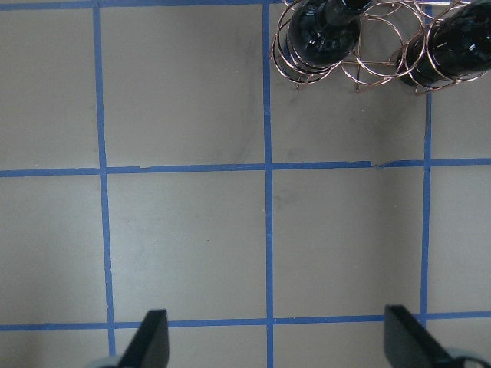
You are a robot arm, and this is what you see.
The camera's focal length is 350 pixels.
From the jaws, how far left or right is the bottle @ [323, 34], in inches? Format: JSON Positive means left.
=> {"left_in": -2.4}
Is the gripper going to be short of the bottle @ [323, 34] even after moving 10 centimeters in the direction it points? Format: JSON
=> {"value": true}
